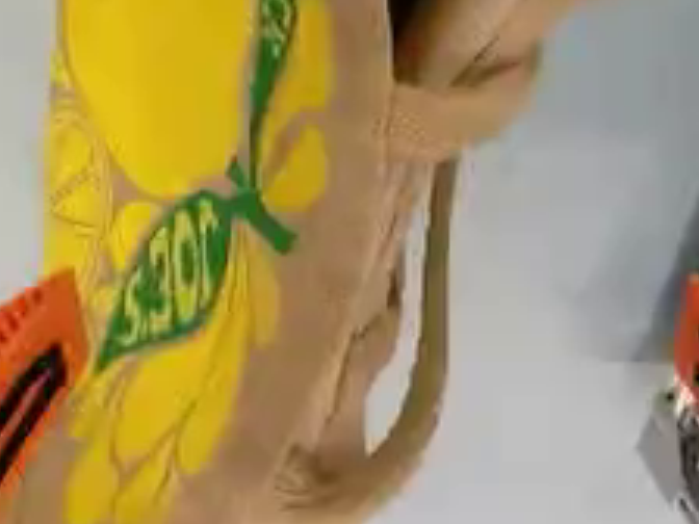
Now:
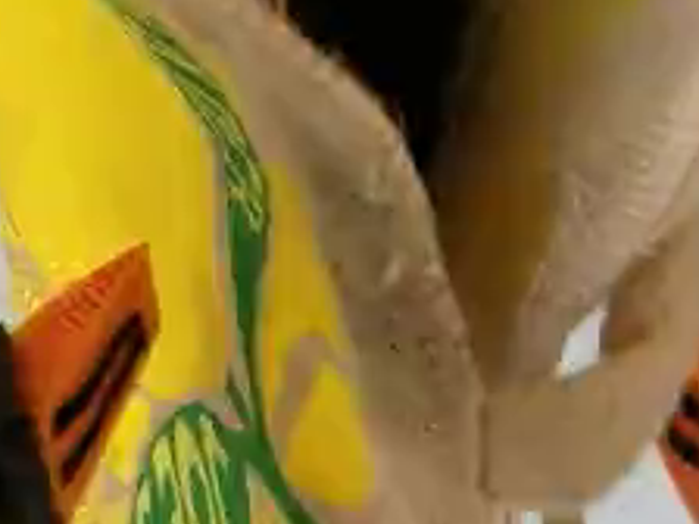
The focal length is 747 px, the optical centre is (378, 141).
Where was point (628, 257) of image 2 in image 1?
[471, 45]
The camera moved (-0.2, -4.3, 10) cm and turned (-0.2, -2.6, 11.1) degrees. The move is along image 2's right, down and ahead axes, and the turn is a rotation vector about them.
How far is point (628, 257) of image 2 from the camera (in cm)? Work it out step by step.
In image 1: (471, 45)
Lens distortion: small
Without the rotation = (471, 45) rotated by (0.2, 2.6, -11.1) degrees = (485, 22)
Parallax in y = 22 − 257 = -235 px
Pixels from centre = 22 − 141 = -119 px
Depth = (focal length × move down − pixels from centre × move ahead) ÷ parallax = (747 × (-4.3) − (-119) × 10) ÷ (-235) = (-3212.1 − (-1190)) ÷ (-235) = -2022.1 ÷ (-235) = 8.6 cm
